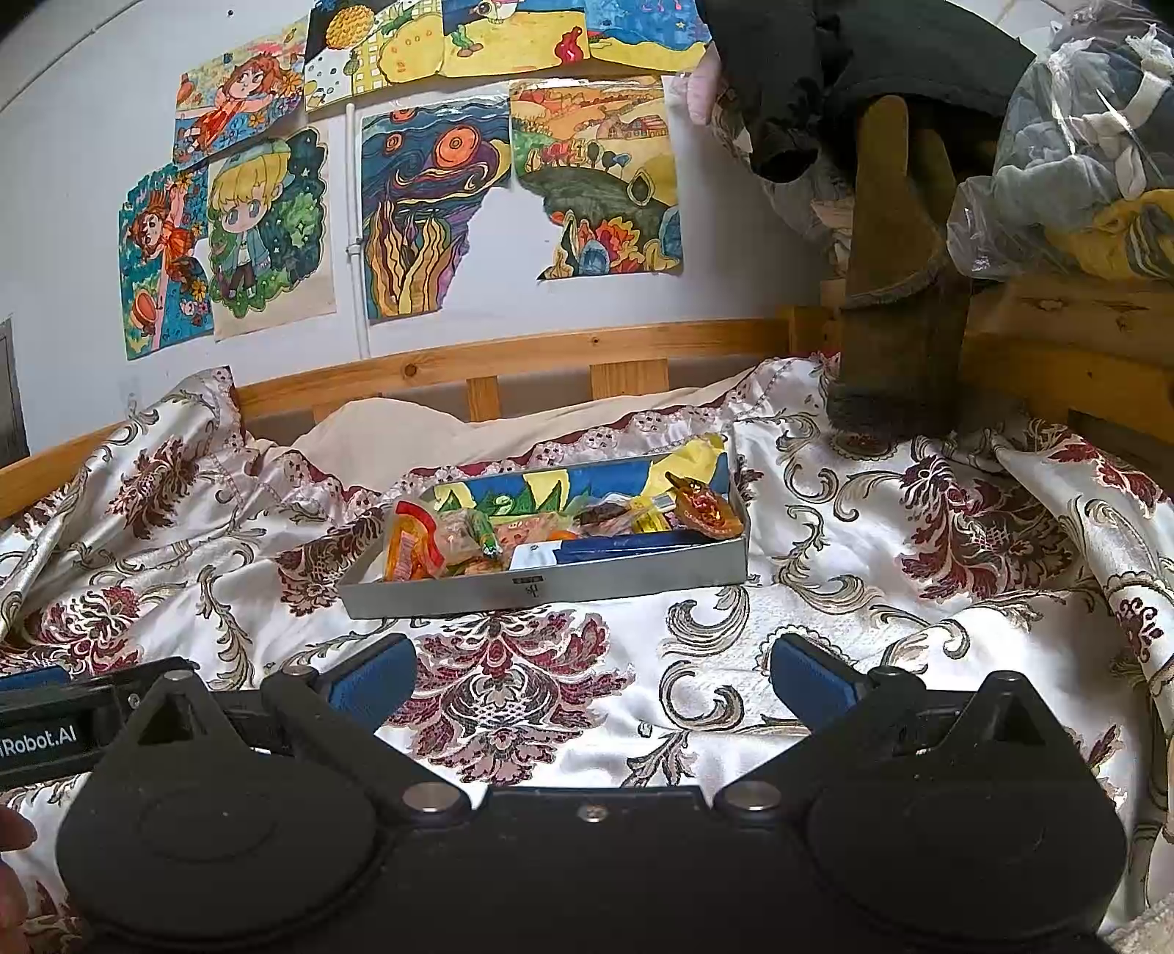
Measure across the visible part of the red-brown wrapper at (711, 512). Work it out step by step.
Real size ~ 6.1 cm
Edge pixels: (672, 495), (743, 526)
Size in the image = sqrt((743 - 672)**2 + (526 - 495)**2) = 77 px
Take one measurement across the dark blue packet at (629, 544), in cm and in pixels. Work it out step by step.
Real size ~ 11.4 cm
Edge pixels: (553, 553), (703, 536)
Size in the image = sqrt((703 - 553)**2 + (553 - 536)**2) = 151 px
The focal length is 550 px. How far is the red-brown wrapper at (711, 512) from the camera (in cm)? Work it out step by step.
Distance = focal length * real size / size in the image = 550 * 6.1 / 77 = 43.6 cm
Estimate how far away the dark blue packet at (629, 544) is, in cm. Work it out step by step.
Distance = focal length * real size / size in the image = 550 * 11.4 / 151 = 41.5 cm
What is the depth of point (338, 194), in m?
0.71
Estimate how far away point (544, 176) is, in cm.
73.6
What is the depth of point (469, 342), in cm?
75.9
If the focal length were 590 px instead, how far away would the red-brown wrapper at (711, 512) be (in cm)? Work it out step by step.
Distance = focal length * real size / size in the image = 590 * 6.1 / 77 = 46.7 cm
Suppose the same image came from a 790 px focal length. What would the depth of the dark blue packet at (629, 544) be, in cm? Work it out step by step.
Distance = focal length * real size / size in the image = 790 * 11.4 / 151 = 59.6 cm
